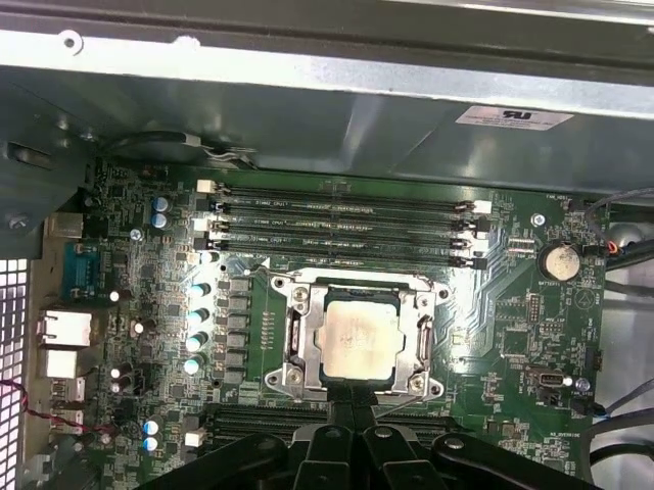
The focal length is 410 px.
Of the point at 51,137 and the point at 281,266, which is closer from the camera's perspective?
the point at 51,137

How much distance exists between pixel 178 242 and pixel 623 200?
26.8 centimetres

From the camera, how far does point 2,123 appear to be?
13.3 cm

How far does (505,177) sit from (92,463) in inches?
11.03

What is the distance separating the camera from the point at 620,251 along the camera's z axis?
24.7cm

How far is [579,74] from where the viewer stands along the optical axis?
8.3 cm

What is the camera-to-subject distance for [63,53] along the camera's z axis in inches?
3.14

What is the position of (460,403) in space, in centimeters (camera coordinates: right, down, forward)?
(7.8, 9.0, 23.6)

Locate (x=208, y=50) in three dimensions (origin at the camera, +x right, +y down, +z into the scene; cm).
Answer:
(-2.4, -4.0, 8.0)

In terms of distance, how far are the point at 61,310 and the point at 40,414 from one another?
51 millimetres

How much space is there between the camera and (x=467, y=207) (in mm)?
223

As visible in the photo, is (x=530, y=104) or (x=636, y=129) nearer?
(x=530, y=104)

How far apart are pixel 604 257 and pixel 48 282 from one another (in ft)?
1.012

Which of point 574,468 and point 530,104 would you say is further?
point 574,468

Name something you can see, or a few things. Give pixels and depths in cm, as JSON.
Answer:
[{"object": "motherboard", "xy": [512, 307], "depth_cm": 23.6}, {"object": "cpu", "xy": [354, 342], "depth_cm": 22.6}, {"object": "round coin battery", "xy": [560, 261], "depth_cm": 23.0}]

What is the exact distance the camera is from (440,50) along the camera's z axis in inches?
3.21

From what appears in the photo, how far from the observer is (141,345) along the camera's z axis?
0.757ft

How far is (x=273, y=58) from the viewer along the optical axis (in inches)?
3.18
